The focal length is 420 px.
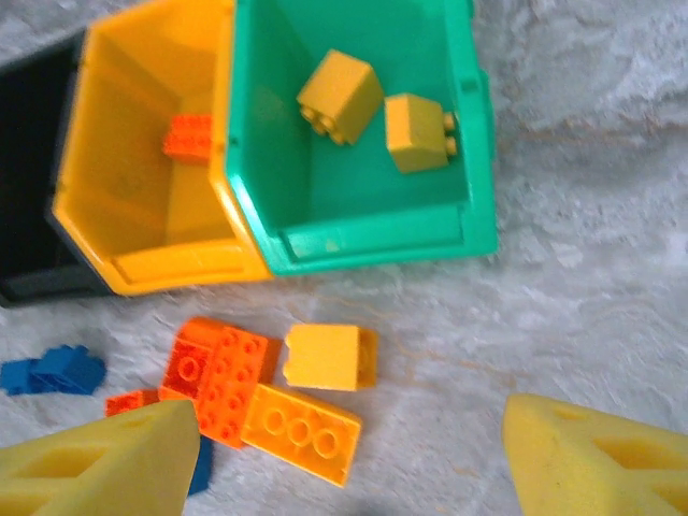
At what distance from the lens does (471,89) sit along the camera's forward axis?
0.169 meters

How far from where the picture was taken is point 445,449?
21.1cm

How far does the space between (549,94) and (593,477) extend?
0.228 meters

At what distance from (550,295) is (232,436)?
186mm

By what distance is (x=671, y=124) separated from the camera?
8.18 inches

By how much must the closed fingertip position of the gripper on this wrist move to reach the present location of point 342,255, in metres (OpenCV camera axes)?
(-0.003, -0.037, 0.125)

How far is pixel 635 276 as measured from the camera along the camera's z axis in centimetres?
19.8

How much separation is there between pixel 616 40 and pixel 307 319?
235 mm

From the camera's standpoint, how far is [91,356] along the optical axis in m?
0.316

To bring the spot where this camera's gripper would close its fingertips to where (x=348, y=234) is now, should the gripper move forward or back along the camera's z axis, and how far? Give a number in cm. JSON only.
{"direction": "forward", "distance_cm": 11.9}

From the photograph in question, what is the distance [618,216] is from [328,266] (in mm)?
148

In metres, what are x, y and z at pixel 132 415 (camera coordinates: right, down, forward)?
(-0.042, 0.031, 0.082)

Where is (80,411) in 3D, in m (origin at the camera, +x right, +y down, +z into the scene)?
(-0.197, 0.113, 0.308)

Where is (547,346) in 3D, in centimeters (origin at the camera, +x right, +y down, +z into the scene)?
(9.9, 4.3, 20.5)

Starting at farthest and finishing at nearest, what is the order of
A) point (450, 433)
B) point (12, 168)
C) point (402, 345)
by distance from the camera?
1. point (12, 168)
2. point (402, 345)
3. point (450, 433)

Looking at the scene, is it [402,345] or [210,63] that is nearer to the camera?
[402,345]

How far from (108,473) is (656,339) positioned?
21.8 cm

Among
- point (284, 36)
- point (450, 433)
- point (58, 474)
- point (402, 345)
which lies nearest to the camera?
point (58, 474)

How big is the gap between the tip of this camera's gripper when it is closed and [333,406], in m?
0.140

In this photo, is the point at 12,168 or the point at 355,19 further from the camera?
the point at 12,168

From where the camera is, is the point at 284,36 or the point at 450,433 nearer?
the point at 450,433

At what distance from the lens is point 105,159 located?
0.889 feet

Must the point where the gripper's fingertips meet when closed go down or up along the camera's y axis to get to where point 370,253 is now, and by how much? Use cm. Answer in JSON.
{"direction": "up", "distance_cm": 3.8}

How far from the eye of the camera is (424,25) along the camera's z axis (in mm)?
271

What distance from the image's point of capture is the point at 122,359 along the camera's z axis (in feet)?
1.000

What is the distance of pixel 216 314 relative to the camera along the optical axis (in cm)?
28.3

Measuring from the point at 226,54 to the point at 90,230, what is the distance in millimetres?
134
